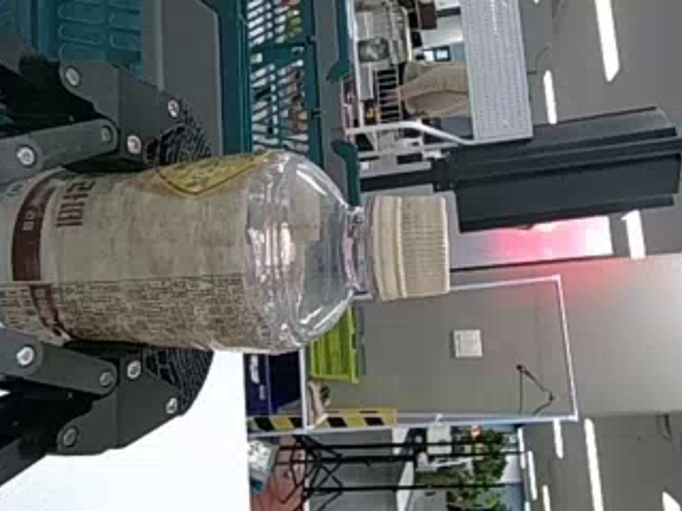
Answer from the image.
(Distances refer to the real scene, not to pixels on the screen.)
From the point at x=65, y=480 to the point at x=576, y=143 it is one hundred fifty-one centimetres.
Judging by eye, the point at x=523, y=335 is two hundred ten centimetres from the camera.
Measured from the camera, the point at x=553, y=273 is two hundred eleven centimetres away.
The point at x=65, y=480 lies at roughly forty-six centimetres from the camera.
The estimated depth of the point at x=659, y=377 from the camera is one hundred ninety-three centimetres.
